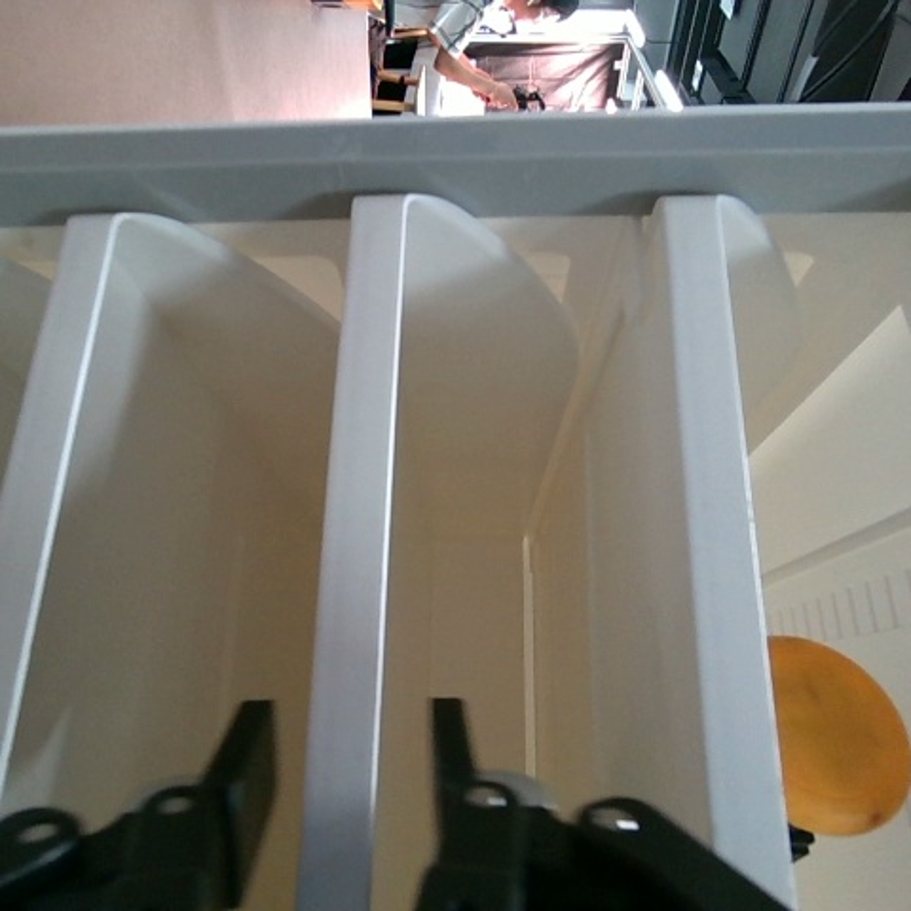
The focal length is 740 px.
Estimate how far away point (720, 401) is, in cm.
14.4
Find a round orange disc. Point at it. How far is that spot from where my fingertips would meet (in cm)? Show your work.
Where the fingertips would meet: at (354, 741), depth ≈ 16.4 cm
Round orange disc: at (843, 741), depth ≈ 14.4 cm
Forward = object depth − fingertip depth = 14.4 − 16.4 = -2.0 cm
Right of the fingertips ≈ 9.8 cm
Down from the fingertips ≈ -0.7 cm
Straight-line distance = √(forward² + right² + down²) = √((-2.0)² + 9.8² + (-0.7)²) = 10.0 cm
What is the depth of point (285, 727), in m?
0.265
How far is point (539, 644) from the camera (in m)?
0.399
